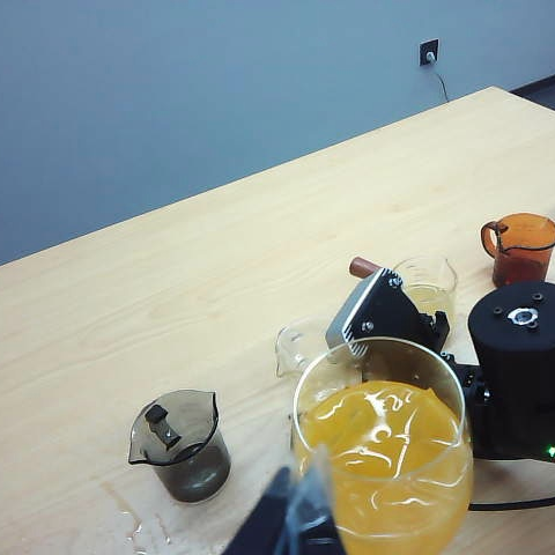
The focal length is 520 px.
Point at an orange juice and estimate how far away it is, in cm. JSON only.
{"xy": [399, 448], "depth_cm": 21.6}
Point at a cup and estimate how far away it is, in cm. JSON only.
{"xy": [527, 237], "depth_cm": 49.5}
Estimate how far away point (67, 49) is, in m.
1.432
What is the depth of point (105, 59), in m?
1.501
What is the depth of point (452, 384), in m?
0.221
